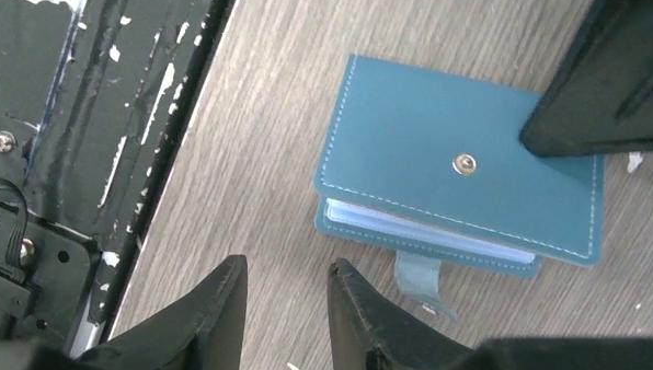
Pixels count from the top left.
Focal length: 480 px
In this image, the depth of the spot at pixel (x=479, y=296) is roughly 227 millimetres.
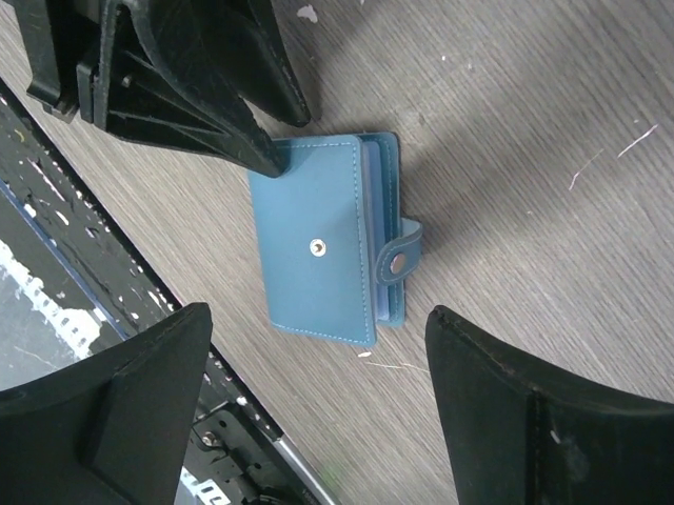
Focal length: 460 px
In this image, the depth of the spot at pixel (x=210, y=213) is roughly 276 millimetres.
